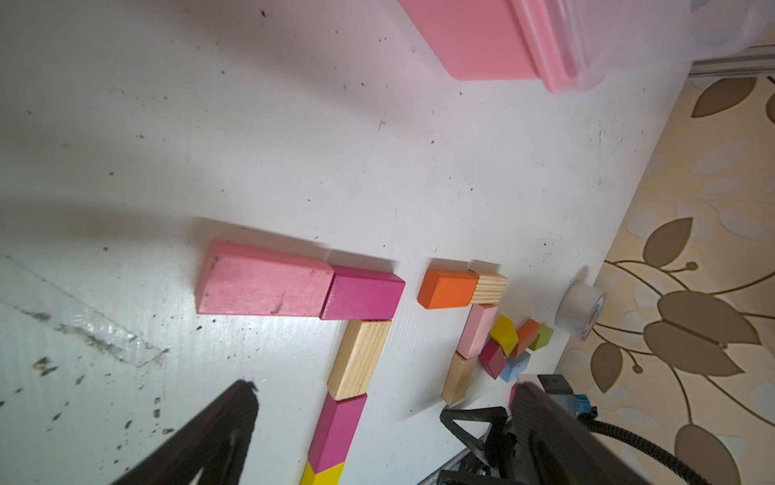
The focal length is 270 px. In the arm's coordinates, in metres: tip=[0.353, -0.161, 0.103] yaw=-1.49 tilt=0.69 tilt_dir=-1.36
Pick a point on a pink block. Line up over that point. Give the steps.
Pink block: pixel (262, 286)
Going straight down, the gripper lands at: (303, 300)
Gap right in the picture: about -0.019 m
Gap up in the picture: about 0.016 m
Picture right, in the arm's axes = (cos(yaw), sin(yaw)) = (cos(-1.49), sin(-1.49)) = (0.081, -0.997)
Picture up, in the arm's axes = (-sin(yaw), cos(yaw)) = (0.997, 0.081)
Move = gap right * picture right + gap up * picture up = -0.019 * (0.081, -0.997) + 0.016 * (0.997, 0.081) = (0.014, 0.020) m
New position = tip + move = (0.353, -0.161) + (0.014, 0.020) = (0.367, -0.141) m
Distance to move = sqrt(0.014^2 + 0.020^2) = 0.024 m
Lined up to begin with (within 0.02 m)? 0.024 >= 0.02, so no
